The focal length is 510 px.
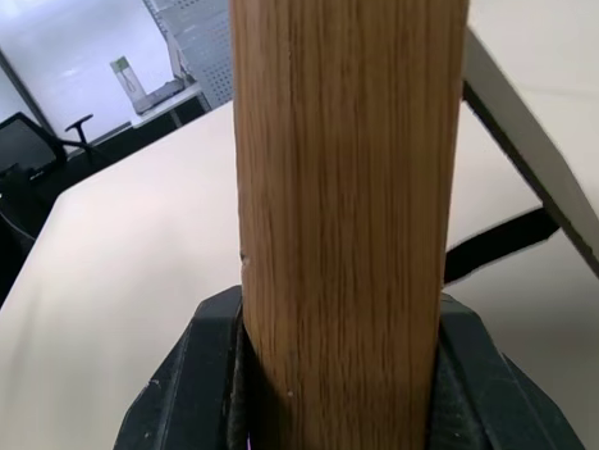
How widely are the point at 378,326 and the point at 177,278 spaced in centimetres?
25.1

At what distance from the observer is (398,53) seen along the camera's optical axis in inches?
2.53

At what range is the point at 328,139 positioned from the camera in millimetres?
65

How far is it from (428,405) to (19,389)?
0.283 meters

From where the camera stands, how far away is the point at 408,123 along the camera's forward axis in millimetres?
66

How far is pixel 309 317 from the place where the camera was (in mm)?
68

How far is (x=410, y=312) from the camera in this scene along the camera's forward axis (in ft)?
0.225

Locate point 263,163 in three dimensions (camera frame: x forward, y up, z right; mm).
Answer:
(67, 8, -5)

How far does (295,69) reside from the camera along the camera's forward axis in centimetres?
6.4

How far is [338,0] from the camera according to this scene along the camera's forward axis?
2.46 inches

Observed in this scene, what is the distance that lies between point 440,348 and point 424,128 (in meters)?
0.030

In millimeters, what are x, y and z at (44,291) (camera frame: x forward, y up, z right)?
(415, -56, -216)

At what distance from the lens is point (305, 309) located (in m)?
0.068

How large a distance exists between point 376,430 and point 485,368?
18 millimetres

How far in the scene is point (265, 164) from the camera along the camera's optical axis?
0.067m

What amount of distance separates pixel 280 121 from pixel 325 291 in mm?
23

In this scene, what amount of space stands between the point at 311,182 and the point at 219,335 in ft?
0.083

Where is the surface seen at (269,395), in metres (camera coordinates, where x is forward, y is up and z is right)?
(0.071, -0.024, -0.004)
